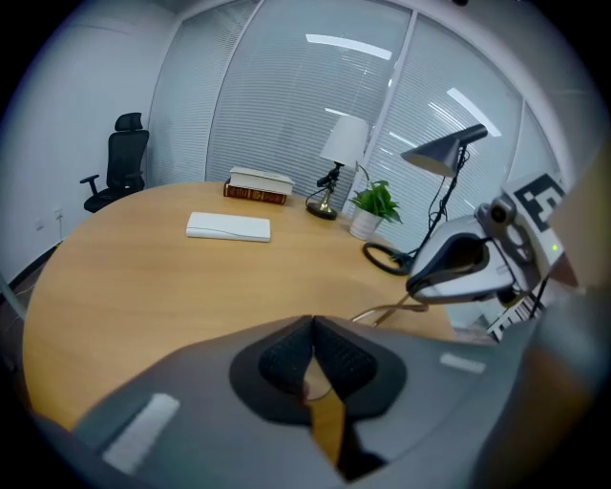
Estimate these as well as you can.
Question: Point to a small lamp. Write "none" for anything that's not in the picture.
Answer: (342, 145)

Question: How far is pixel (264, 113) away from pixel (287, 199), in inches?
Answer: I get 24.6 inches.

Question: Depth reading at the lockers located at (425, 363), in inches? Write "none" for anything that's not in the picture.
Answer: none

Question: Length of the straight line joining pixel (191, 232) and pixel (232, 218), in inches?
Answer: Straight line: 3.3 inches.

